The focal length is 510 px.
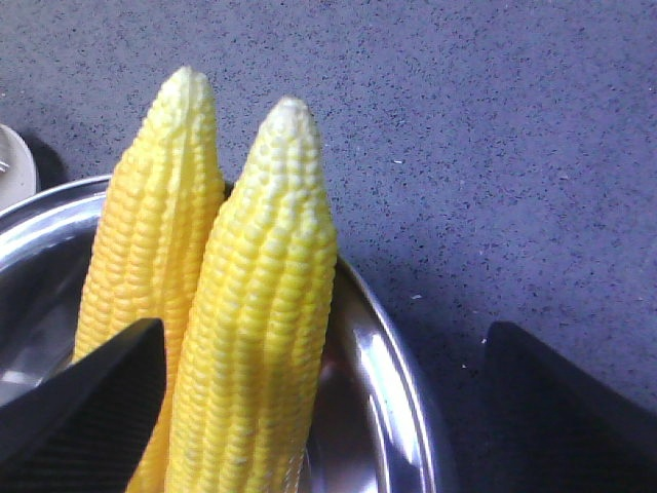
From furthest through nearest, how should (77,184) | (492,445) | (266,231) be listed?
1. (492,445)
2. (77,184)
3. (266,231)

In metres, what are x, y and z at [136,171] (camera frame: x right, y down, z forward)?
(-0.062, -0.019, 0.165)

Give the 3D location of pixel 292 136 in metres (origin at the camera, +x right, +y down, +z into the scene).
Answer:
(-0.010, -0.026, 0.136)

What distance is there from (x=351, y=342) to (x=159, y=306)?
0.066 meters

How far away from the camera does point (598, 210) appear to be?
0.997ft

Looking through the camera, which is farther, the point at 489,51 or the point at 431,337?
the point at 489,51

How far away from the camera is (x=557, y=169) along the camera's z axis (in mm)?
320

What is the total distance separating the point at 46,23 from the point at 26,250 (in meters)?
0.373

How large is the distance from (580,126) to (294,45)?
8.82 inches

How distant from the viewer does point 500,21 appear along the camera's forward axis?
1.251ft

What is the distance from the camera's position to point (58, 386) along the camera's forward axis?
85 mm

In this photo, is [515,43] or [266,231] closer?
[266,231]

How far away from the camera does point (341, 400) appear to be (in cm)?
18.2

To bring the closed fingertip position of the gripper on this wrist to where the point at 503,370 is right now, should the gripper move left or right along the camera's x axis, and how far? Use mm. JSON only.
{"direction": "right", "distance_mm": 37}

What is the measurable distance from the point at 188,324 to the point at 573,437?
0.131m

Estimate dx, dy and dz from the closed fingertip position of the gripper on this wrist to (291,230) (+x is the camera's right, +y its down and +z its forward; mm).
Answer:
(-11, -30, 19)

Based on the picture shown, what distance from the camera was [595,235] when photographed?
29.8 centimetres

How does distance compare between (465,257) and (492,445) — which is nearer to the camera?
(492,445)

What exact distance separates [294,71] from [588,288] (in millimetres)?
261

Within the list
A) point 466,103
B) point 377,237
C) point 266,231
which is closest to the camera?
point 266,231

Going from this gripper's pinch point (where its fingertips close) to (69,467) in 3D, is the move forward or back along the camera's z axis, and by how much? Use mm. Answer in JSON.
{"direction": "back", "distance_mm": 42}

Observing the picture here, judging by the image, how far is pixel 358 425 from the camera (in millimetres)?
172

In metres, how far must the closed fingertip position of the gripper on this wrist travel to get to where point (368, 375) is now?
0.047

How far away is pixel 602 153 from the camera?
12.55 inches

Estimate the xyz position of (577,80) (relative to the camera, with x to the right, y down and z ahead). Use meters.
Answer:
(0.166, -0.101, 0.345)

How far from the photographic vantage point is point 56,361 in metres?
0.255

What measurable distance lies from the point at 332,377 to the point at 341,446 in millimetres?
31
